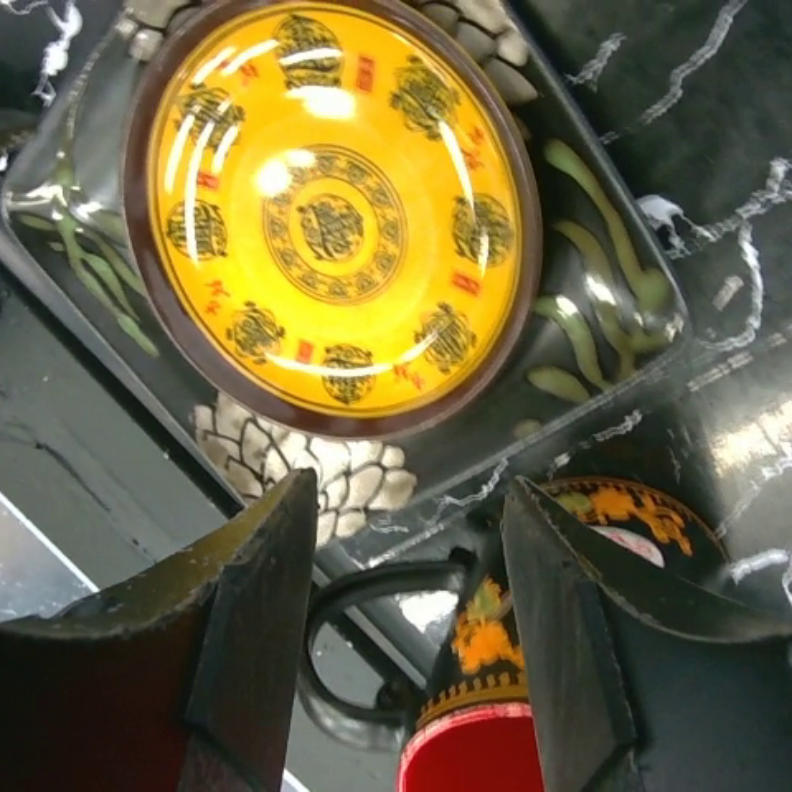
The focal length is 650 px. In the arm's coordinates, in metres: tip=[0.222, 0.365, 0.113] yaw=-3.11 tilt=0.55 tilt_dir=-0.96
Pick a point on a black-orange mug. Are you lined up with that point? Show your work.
Black-orange mug: at (492, 652)
Going straight down, the gripper lands at: (483, 367)
Gap right in the image ≈ 0.019 m
Gap up in the image ≈ -0.060 m
Image right, in the arm's axes = (cos(yaw), sin(yaw)) = (cos(-3.11), sin(-3.11)) = (-1.000, -0.032)
Image up, in the arm's axes = (-sin(yaw), cos(yaw)) = (0.032, -1.000)
Move = gap right · image right + gap up · image up = 0.019 · (-1.000, -0.032) + (-0.060) · (0.032, -1.000) = (-0.021, 0.059) m
Target = tip + move = (0.222, 0.365) + (-0.021, 0.059) = (0.201, 0.424) m
Distance to move = √((-0.021)² + 0.059²) = 0.063 m
Lined up (within 0.02 m)? 0.063 ≥ 0.02, so no
